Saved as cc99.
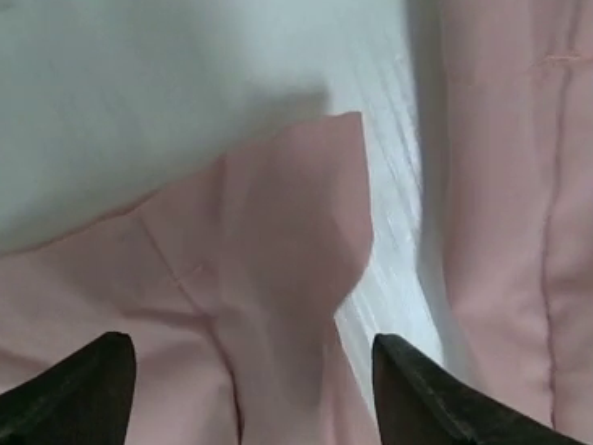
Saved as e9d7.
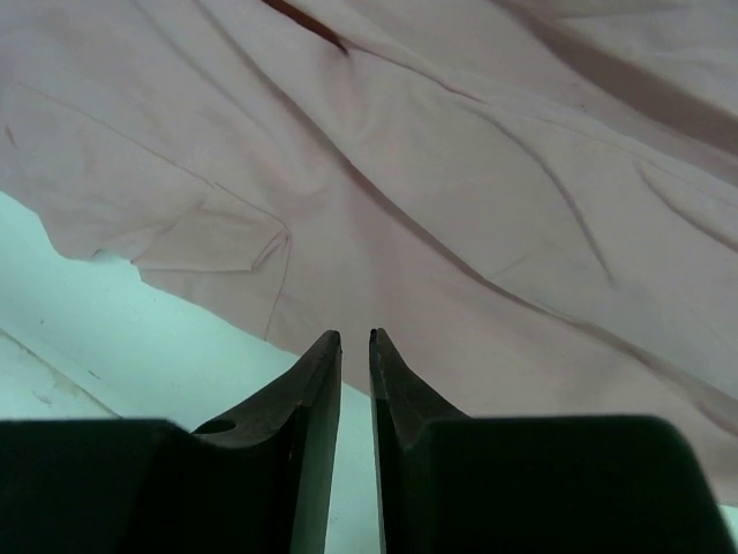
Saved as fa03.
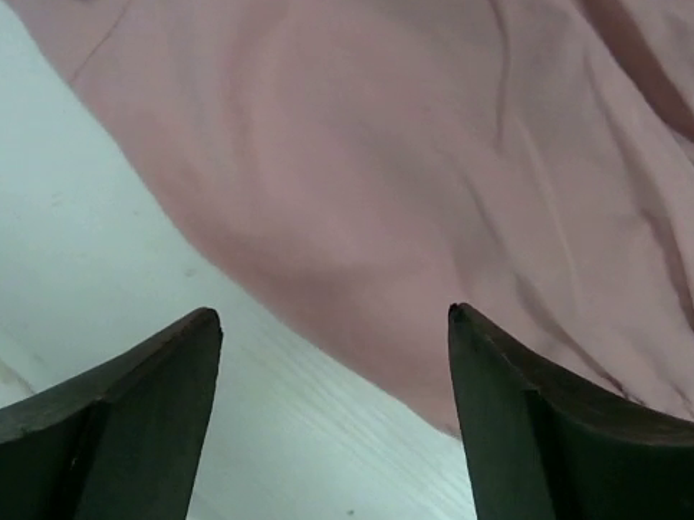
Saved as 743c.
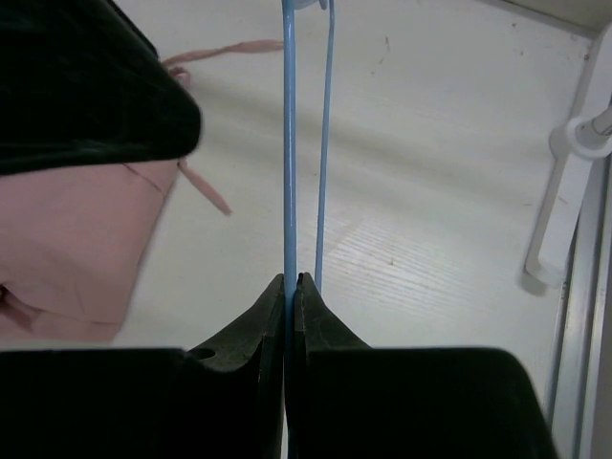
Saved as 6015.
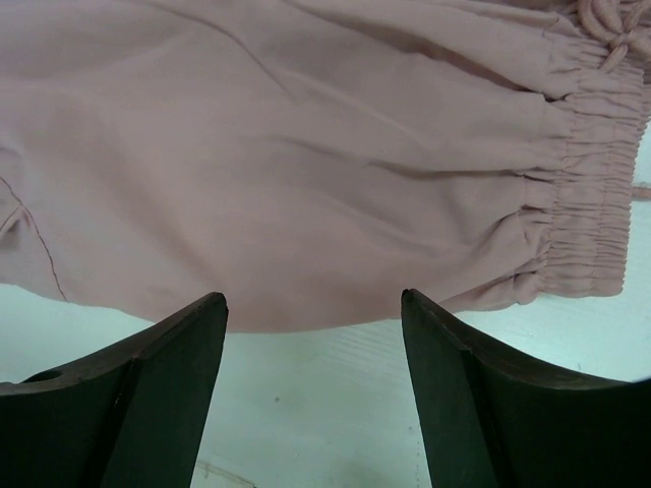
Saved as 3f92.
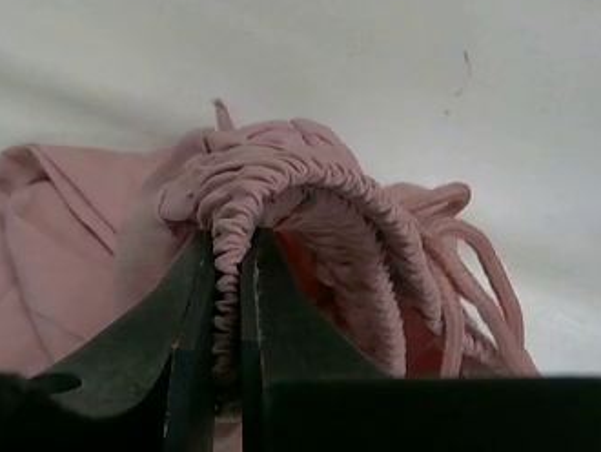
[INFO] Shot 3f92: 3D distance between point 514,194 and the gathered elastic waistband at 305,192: 45.7 centimeters
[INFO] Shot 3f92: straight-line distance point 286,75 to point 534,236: 23.2 centimeters
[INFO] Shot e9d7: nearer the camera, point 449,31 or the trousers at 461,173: the trousers at 461,173
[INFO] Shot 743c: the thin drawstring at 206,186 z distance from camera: 39.6 centimeters
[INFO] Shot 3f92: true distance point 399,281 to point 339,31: 46.5 centimeters
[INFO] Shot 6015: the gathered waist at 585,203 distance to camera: 19.6 centimeters
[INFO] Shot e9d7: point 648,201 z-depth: 20.4 centimeters
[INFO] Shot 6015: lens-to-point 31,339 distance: 30.9 centimeters
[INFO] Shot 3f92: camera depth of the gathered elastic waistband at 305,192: 14.9 centimeters
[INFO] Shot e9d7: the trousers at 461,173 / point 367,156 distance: 4.5 centimeters
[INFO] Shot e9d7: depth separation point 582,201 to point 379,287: 7.0 centimeters
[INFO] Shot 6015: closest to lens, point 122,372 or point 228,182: point 122,372
